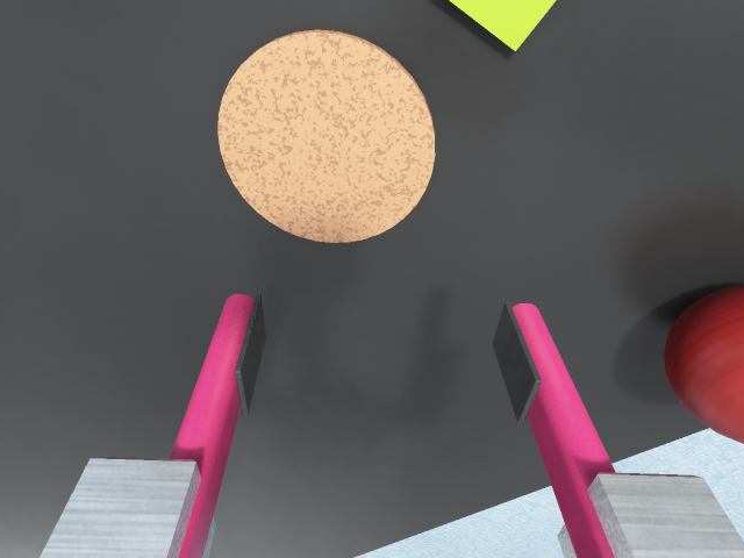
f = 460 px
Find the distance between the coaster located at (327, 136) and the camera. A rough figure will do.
I'd estimate 7 inches.

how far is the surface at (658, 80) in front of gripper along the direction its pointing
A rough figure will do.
Around 3 inches forward.

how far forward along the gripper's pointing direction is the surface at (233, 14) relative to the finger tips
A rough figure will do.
3 inches along the approach axis.

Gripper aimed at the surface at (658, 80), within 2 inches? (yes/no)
No.

